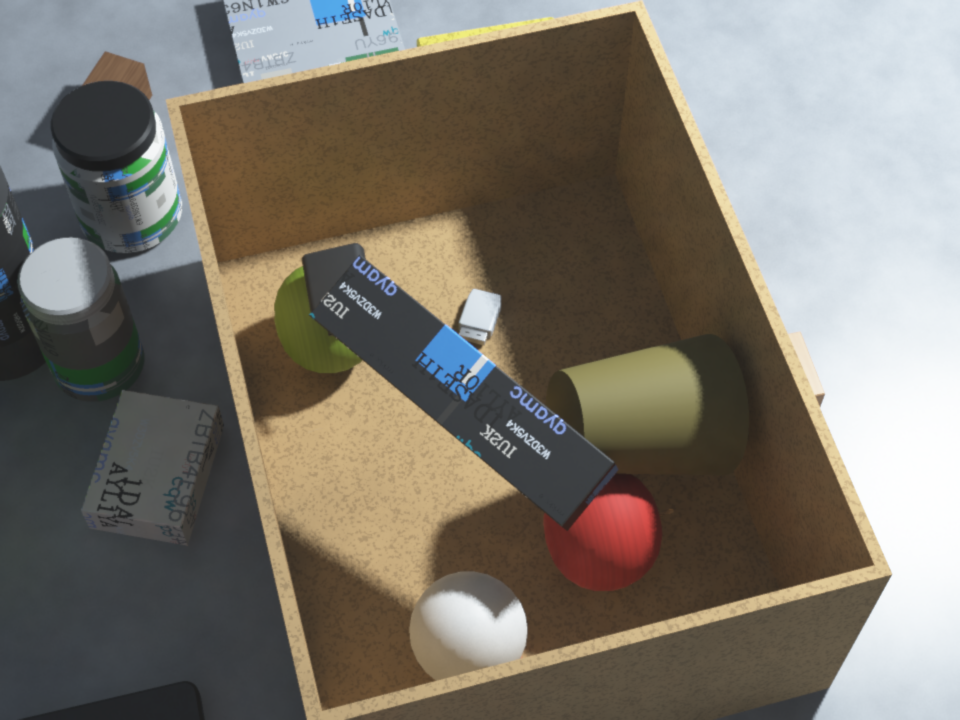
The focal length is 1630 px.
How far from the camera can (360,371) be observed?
3.513 feet

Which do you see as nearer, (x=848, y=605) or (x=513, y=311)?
(x=848, y=605)

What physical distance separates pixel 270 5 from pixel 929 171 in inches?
19.47

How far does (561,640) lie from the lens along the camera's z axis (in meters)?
0.976

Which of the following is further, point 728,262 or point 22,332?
point 22,332

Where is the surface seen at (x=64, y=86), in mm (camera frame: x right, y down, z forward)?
(-306, -201, 1197)

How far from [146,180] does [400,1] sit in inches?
11.20

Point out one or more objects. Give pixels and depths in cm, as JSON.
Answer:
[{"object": "plug", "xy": [479, 316], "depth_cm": 108.0}, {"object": "jar", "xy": [81, 319], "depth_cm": 97.8}]

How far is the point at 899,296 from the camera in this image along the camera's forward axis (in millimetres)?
1105

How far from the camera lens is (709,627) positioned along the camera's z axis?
31.92 inches

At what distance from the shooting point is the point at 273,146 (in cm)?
102.6

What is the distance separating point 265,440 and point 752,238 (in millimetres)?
364

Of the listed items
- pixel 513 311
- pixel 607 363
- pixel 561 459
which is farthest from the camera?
pixel 513 311

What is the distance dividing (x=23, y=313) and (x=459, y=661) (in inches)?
14.25

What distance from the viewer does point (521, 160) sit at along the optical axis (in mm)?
1110

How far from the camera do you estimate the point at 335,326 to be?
90.9 centimetres

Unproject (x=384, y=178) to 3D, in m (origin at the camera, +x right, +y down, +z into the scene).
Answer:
(-0.064, -0.121, 1.085)

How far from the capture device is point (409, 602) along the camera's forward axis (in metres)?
0.988
